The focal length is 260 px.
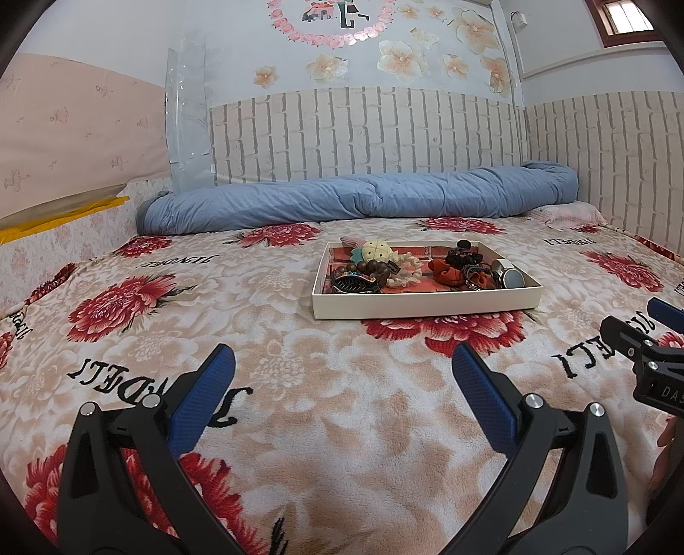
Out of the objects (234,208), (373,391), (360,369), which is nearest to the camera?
(373,391)

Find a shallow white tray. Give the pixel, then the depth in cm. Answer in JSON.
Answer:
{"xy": [423, 303], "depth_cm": 31.5}

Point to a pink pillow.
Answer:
(572, 213)

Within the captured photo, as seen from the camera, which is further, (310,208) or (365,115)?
(365,115)

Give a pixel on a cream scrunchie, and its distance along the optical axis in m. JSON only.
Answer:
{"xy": [406, 264], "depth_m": 0.424}

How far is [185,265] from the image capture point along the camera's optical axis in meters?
0.560

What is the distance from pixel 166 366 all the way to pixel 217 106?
4.630 feet

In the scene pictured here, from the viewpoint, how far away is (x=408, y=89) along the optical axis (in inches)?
44.04

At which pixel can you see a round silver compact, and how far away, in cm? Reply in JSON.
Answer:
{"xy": [511, 279], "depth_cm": 34.7}

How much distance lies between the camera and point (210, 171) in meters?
1.228

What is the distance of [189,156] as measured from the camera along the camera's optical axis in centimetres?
118.2

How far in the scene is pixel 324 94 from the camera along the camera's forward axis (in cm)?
112.6

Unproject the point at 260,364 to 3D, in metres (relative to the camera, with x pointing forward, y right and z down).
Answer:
(0.255, -0.085, 0.096)

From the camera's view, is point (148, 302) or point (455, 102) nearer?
point (148, 302)

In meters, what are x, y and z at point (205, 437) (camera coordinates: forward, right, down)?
(0.160, -0.109, 0.133)

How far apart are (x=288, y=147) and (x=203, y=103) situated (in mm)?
586

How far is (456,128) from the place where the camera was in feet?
3.920

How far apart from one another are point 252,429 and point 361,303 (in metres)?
0.192

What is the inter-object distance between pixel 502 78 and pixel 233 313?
181.4 centimetres

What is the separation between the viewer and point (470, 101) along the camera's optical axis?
1.130 metres

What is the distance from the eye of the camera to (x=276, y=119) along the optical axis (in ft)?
3.817

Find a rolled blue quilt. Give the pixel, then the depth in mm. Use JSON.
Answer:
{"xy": [363, 201], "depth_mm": 906}

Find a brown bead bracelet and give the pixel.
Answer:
(367,268)
